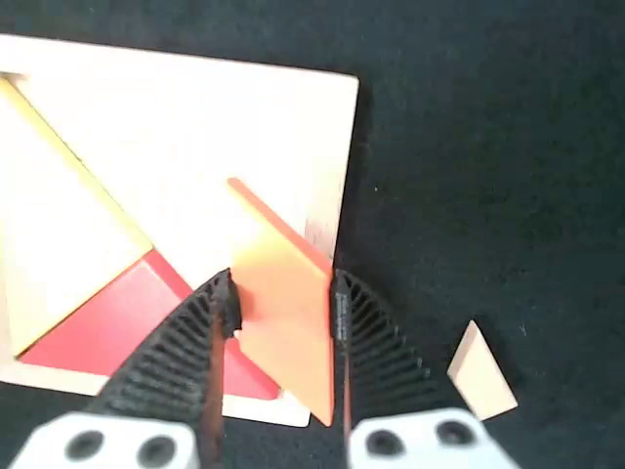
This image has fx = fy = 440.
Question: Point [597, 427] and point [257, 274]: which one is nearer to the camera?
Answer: point [257, 274]

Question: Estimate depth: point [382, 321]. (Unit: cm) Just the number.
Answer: 10.6

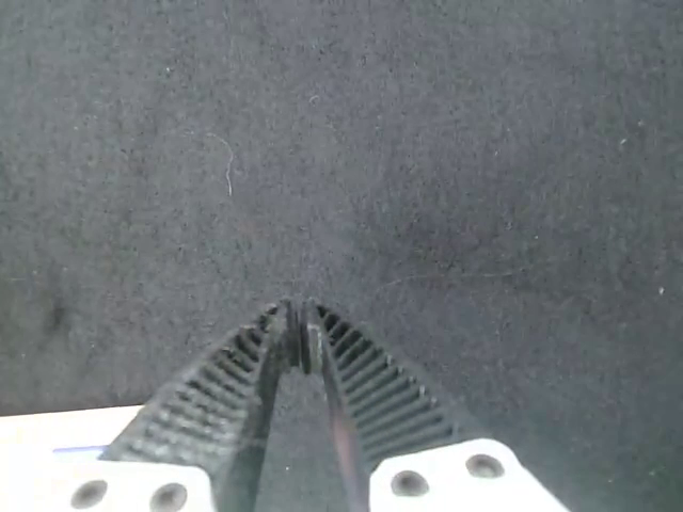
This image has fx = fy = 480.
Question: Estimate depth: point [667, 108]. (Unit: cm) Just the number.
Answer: 15.1

